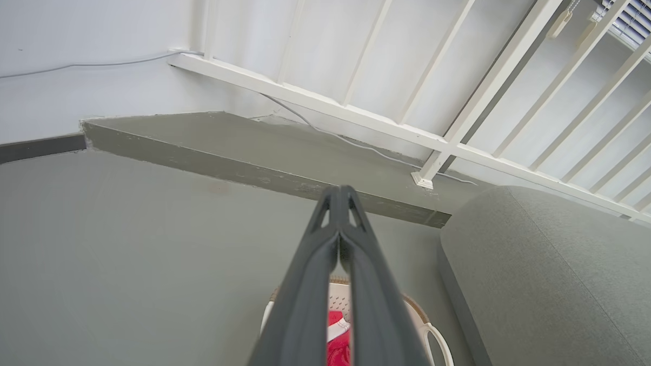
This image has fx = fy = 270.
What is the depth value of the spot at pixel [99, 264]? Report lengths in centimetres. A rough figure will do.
~46 cm
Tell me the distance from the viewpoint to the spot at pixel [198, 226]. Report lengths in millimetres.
~595 mm
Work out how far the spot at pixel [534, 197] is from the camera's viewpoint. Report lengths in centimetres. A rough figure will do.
~55 cm
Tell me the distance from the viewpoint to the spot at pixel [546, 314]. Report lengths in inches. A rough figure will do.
~16 in
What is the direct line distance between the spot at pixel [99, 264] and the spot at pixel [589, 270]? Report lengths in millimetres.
~833 mm
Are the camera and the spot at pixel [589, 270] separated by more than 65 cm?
no
